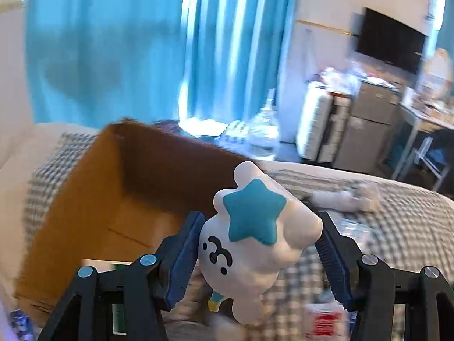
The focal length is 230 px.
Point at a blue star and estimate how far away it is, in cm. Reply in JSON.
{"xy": [255, 207], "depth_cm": 9.6}
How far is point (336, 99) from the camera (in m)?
1.540
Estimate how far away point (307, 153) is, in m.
1.792
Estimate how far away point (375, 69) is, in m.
1.686
